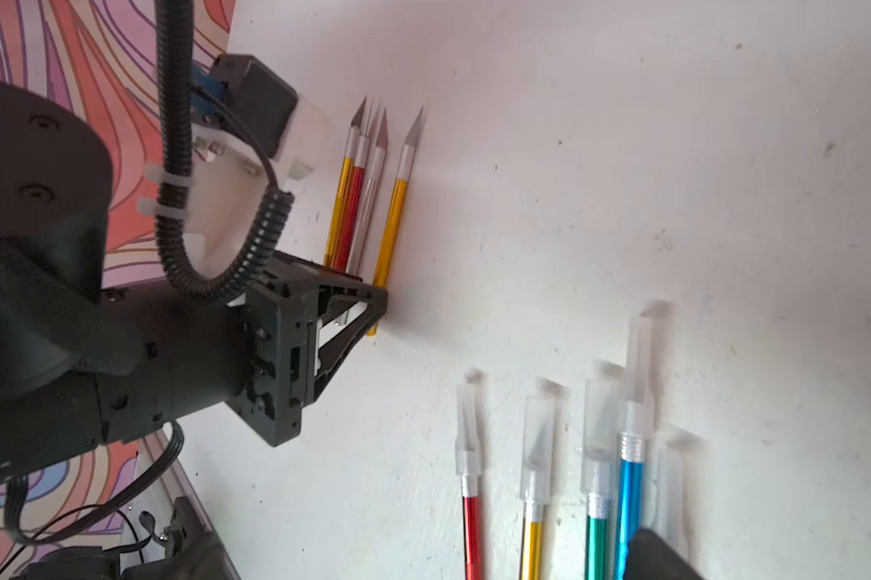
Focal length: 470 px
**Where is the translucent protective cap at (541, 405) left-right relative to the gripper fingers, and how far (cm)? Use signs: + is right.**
4.6

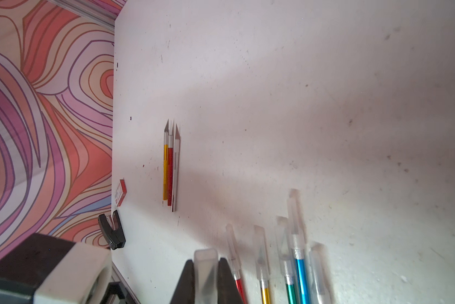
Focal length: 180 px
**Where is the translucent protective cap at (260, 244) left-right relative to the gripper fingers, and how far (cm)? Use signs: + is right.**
5.4

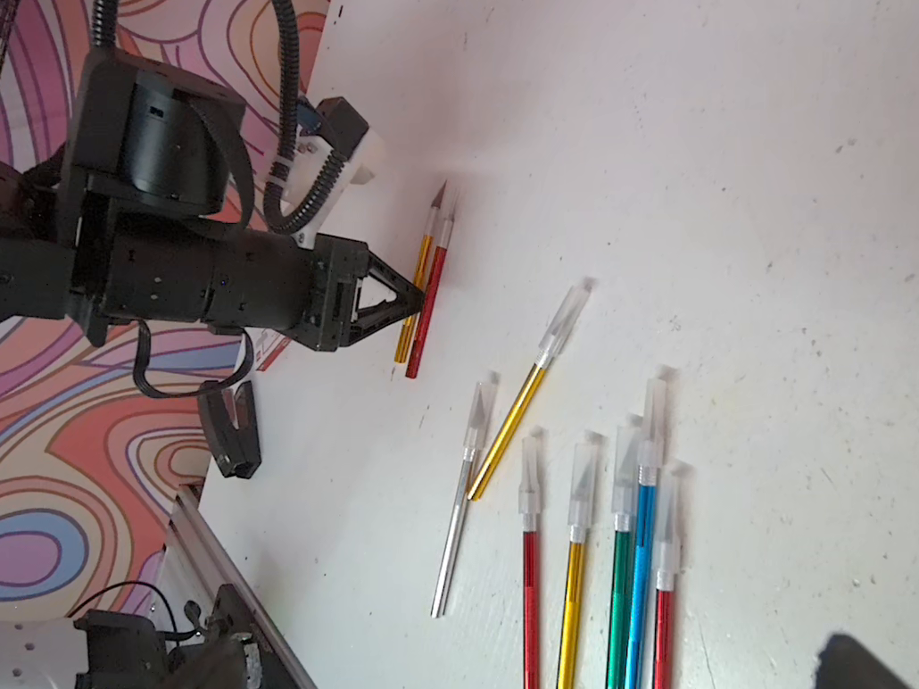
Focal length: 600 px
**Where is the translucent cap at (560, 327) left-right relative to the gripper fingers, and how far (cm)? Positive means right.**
1.2

